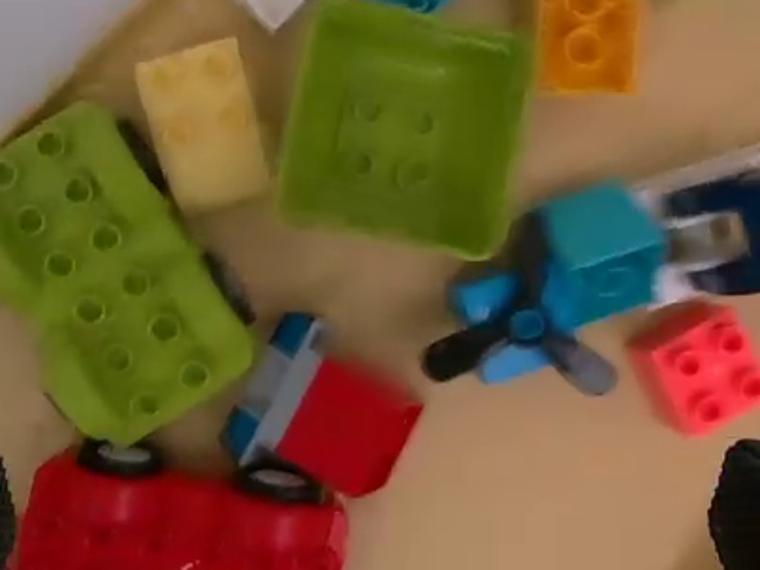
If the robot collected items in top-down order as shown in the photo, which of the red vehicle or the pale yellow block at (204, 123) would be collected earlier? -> the pale yellow block
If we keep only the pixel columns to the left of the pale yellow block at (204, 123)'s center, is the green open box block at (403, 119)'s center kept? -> no
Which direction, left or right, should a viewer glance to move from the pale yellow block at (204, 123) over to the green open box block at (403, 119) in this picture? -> right
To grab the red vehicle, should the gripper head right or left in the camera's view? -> left
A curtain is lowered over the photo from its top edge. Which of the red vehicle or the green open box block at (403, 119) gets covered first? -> the green open box block
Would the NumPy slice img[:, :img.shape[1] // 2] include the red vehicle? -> yes
